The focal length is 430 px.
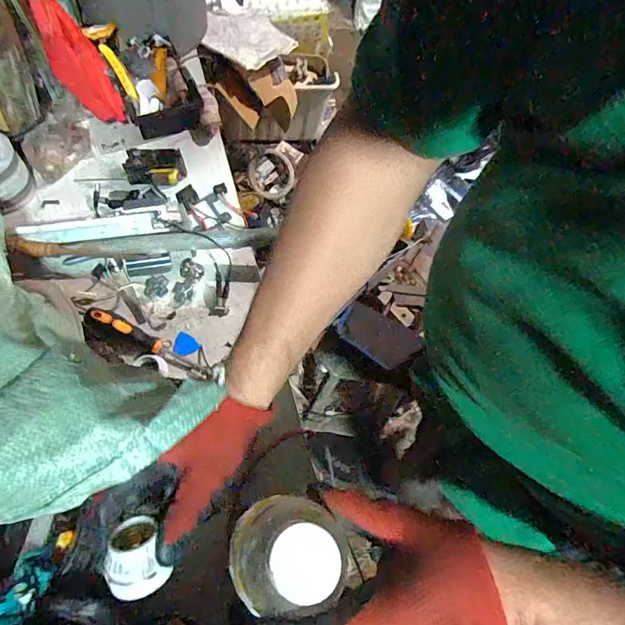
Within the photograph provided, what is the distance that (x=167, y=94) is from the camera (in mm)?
716

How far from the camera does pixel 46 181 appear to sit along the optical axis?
0.646 metres

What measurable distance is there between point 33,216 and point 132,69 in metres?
0.324

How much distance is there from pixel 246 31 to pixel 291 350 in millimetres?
1152

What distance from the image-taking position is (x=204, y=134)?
0.730 metres

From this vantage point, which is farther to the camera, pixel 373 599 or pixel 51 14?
pixel 51 14

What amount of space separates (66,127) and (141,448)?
63.5 centimetres

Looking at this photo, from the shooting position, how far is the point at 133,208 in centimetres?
62.0

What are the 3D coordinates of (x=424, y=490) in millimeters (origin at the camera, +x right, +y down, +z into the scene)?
(119, 193, 487)

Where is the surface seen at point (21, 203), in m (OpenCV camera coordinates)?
(-0.451, -0.168, 0.625)

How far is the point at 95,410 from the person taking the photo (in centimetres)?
27.8

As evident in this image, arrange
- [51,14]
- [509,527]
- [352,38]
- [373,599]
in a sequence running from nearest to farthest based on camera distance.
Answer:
1. [373,599]
2. [509,527]
3. [51,14]
4. [352,38]

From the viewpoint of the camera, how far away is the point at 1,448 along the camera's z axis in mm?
254

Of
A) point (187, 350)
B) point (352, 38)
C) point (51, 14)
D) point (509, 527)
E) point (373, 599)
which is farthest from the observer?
point (352, 38)

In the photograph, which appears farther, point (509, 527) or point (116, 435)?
point (509, 527)

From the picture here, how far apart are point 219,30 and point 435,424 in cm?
110.9

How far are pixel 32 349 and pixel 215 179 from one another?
451 millimetres

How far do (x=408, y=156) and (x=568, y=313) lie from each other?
0.161 meters

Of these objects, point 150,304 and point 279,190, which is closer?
point 150,304

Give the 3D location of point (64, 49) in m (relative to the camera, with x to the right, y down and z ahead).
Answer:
(-0.401, -0.423, 0.654)

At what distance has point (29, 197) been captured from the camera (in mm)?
631

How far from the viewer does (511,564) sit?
0.274 m

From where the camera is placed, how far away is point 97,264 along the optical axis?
60.0 centimetres
